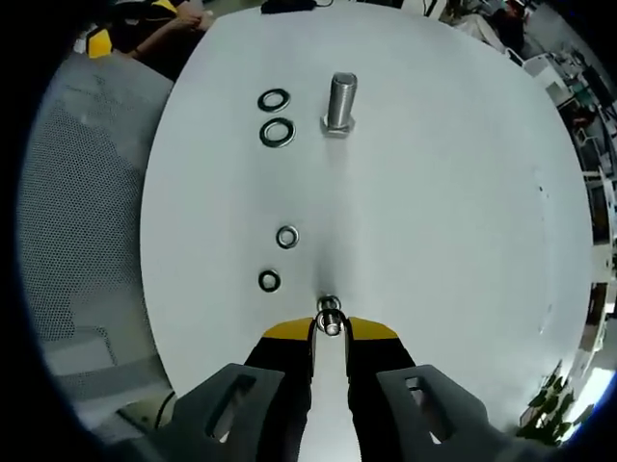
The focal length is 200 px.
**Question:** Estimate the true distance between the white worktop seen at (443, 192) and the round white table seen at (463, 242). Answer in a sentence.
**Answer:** My estimate is 5.5 centimetres.

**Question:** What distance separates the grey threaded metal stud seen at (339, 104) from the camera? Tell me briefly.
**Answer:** Roughly 14.2 centimetres.

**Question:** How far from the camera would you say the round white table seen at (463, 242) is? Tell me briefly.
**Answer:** Somewhere near 17.6 centimetres.

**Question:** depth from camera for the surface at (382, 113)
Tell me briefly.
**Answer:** 19.0 centimetres from the camera.

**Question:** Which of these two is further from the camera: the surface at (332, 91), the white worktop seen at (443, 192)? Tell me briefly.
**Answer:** Probably the white worktop seen at (443, 192).

